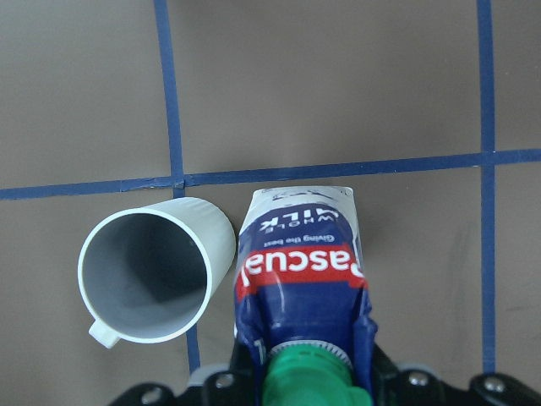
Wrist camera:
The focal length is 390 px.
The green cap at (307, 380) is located 4.2 cm from the end effector's fingertips.
